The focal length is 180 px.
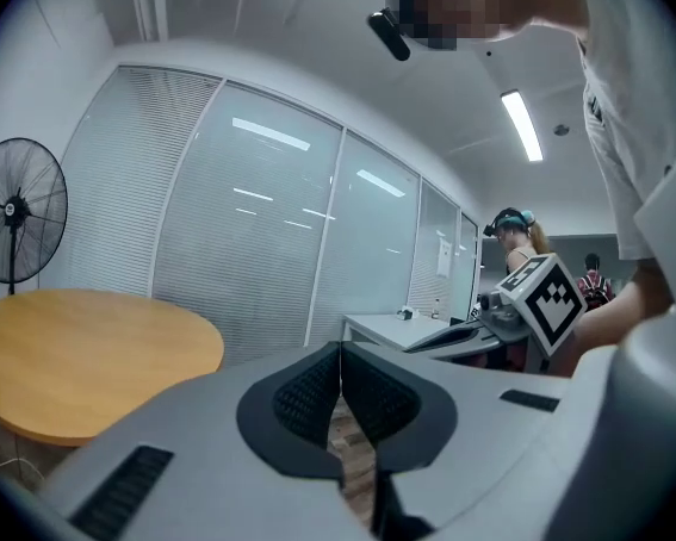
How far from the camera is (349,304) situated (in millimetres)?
1487

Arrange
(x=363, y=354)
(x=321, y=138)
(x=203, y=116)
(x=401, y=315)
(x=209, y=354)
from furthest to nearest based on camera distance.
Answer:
(x=401, y=315) → (x=321, y=138) → (x=203, y=116) → (x=209, y=354) → (x=363, y=354)

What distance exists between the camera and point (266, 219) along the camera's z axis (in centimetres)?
112.1

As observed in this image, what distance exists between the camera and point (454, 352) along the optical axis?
14.5 cm

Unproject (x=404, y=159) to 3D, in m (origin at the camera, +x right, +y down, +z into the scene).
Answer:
(0.751, -1.245, 1.729)

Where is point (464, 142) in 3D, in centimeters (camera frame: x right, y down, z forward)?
(211.7, -211.0, 219.6)

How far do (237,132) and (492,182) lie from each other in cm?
412.8

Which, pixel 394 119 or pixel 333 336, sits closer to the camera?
pixel 333 336

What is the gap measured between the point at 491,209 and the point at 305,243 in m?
3.605

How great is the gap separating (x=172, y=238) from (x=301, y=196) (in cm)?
89.3

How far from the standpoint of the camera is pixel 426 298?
1999 mm

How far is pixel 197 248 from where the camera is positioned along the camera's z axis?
3.050ft

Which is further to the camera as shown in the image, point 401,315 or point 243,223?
point 401,315

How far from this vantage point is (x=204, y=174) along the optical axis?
35.01 inches

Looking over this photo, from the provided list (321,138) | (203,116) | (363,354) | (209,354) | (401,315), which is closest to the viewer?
(363,354)

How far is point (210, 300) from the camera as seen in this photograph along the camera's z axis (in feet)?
3.260

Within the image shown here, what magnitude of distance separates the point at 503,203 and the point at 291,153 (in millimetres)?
3684

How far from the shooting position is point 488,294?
0.169m

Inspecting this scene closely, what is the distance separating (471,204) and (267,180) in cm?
329.8

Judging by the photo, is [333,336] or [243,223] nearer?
[243,223]

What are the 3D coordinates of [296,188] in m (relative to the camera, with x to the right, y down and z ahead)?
(-0.301, -0.583, 1.193)

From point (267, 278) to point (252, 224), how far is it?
1.210 ft

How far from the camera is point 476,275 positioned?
2.779 metres
